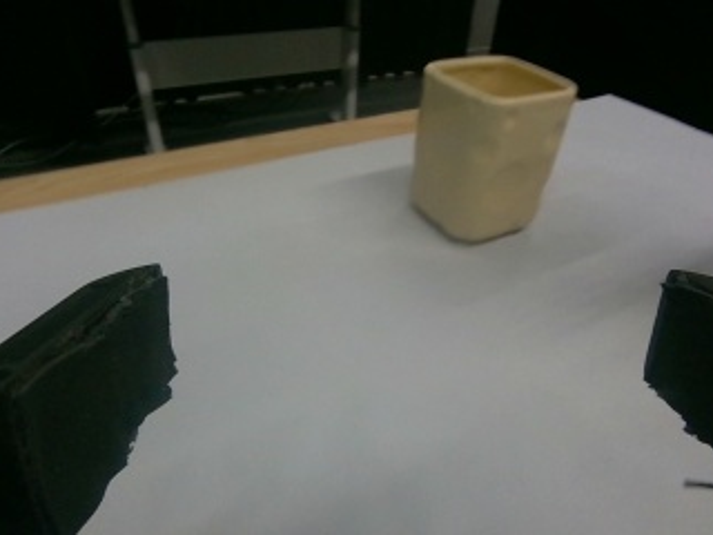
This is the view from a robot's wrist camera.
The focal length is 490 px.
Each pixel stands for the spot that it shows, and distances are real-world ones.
* **direct distance the spot at pixel column 678, row 377–the spot at pixel column 239, row 134:** 77.2 inches
* **the spot at pixel column 520, row 94 distance from the spot at pixel column 402, row 281:** 6.8 inches
* **estimated depth of the spot at pixel column 678, row 377:** 3.2 inches
* **estimated depth of the spot at pixel column 239, row 134:** 74.7 inches
* **estimated depth of the spot at pixel column 651, row 159:** 19.6 inches
* **the spot at pixel column 402, row 281 depth:** 12.9 inches
